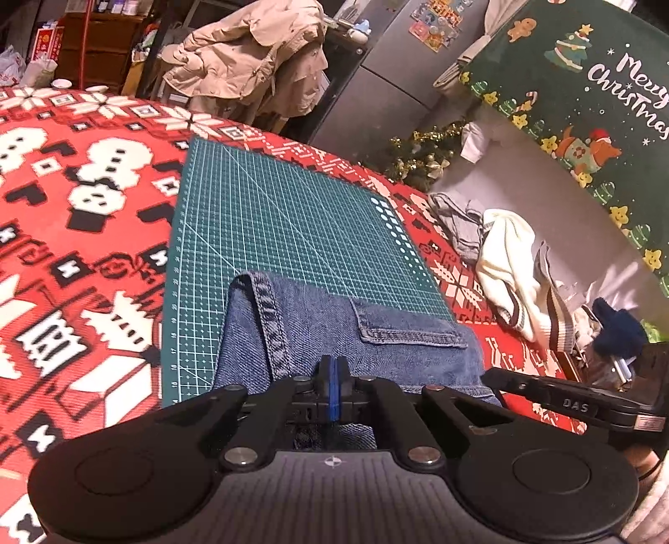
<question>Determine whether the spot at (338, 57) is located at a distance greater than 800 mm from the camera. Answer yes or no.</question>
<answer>Yes.</answer>
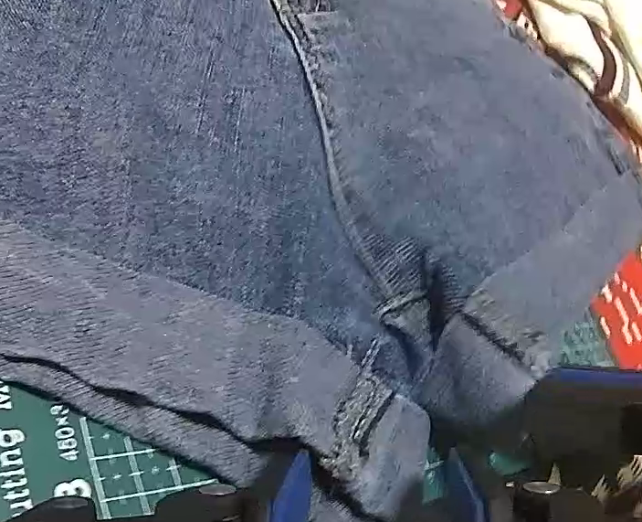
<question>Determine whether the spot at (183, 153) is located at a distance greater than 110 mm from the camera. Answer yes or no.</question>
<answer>Yes.</answer>
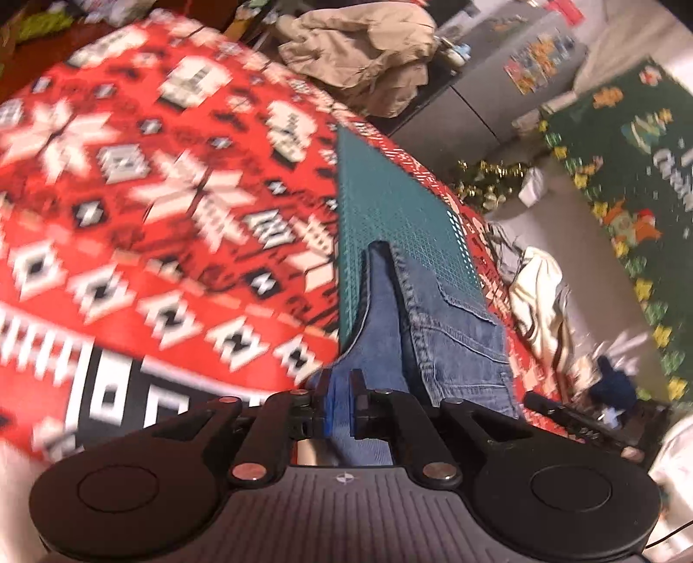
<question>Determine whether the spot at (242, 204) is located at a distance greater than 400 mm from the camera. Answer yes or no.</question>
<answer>No.</answer>
